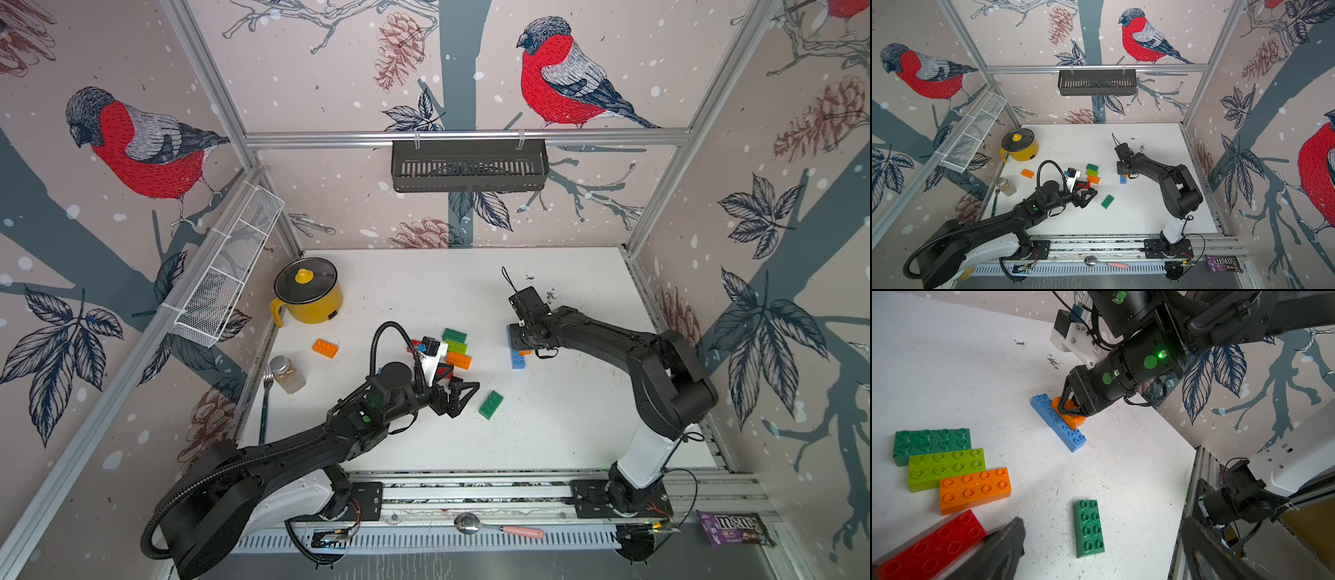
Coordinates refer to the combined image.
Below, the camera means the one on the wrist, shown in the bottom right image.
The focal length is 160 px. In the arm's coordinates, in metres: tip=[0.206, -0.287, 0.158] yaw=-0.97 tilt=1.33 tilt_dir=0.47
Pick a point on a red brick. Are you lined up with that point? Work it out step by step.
Red brick: at (929, 549)
Going straight down, the gripper lands at: (1039, 570)
Offset right in the picture ≈ -0.101 m
Offset up in the picture ≈ 0.004 m
Picture right, in the arm's axes = (cos(yaw), sin(yaw)) = (cos(-0.97), sin(-0.97)) = (0.565, -0.825)
Picture up, in the arm's axes = (-sin(yaw), cos(yaw)) = (0.825, 0.565)
Move = offset right × picture right + offset up × picture up = -0.101 × (0.565, -0.825) + 0.004 × (0.825, 0.565) = (-0.054, 0.086) m
New position = tip + move = (0.206, -0.287) + (-0.054, 0.086) = (0.152, -0.201) m
Length of the move = √((-0.054)² + 0.086²) = 0.102 m
Lined up (within 0.02 m)? 0.102 ≥ 0.02, so no
